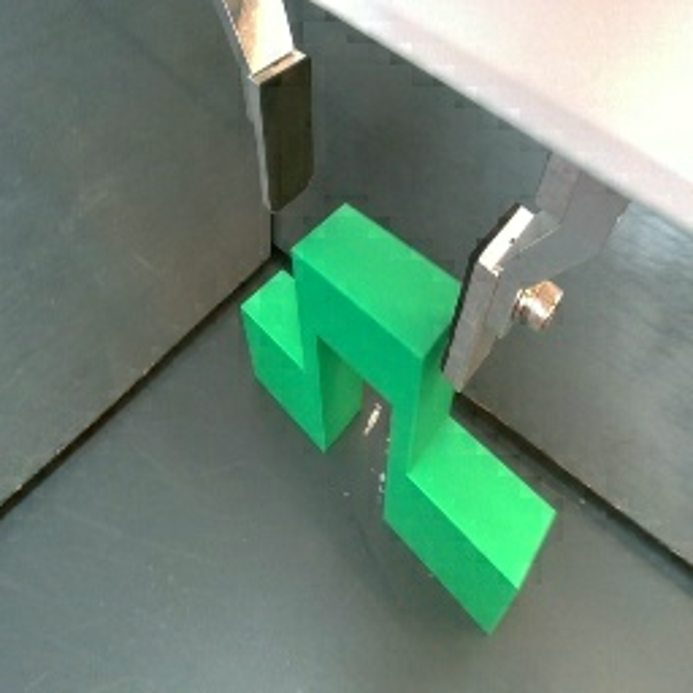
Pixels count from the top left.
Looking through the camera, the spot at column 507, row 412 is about 8.9 in away.
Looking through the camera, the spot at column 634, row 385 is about 7.8 in away.
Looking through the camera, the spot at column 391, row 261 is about 6.1 in away.
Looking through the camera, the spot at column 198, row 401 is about 9.9 in away.
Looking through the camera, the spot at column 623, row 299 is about 8.0 in away.
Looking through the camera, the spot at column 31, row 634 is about 7.4 in away.
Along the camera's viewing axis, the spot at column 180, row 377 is 10.2 in out.
